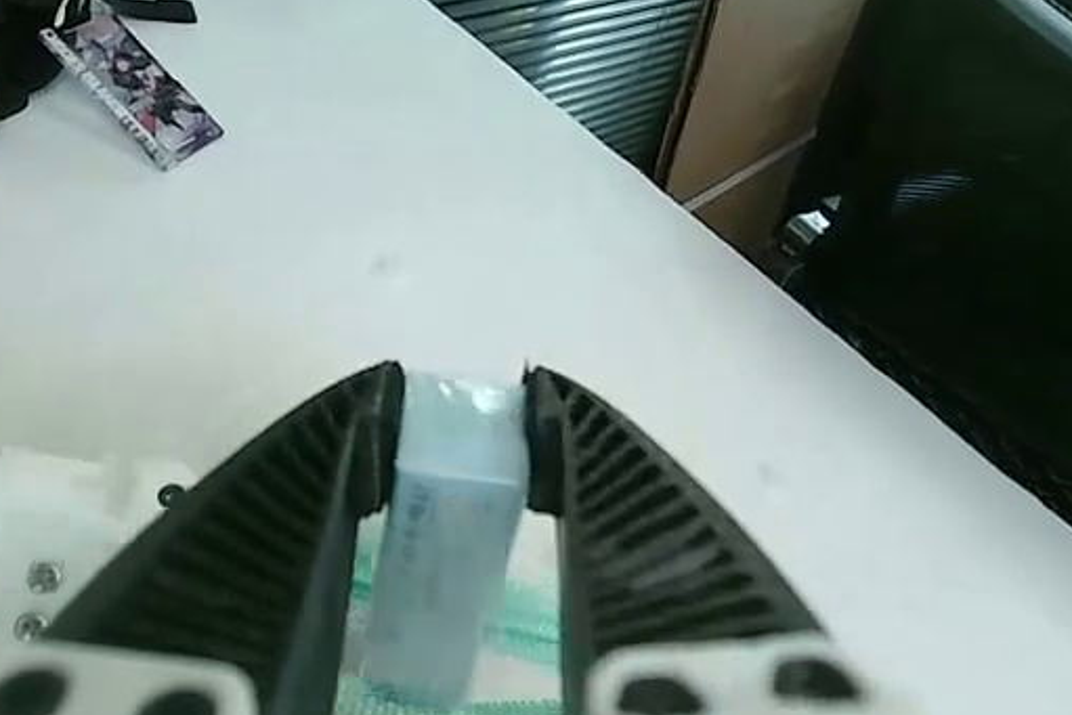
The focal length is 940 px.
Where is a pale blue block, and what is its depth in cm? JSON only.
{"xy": [441, 525], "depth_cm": 13.0}
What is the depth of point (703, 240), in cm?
59.0
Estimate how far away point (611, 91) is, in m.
1.311
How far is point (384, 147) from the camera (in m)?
0.588
